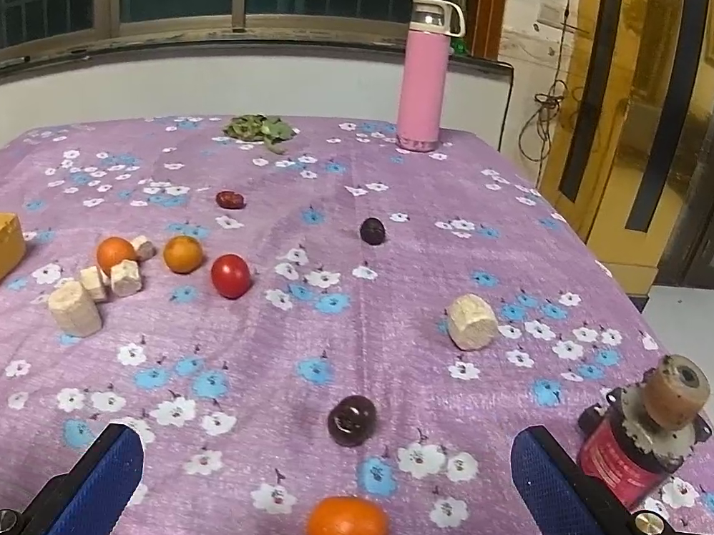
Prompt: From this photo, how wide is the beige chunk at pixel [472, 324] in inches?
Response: 1.3

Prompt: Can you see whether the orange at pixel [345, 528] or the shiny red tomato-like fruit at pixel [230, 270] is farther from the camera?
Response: shiny red tomato-like fruit

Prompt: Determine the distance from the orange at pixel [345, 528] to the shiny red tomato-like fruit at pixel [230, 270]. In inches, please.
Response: 8.0

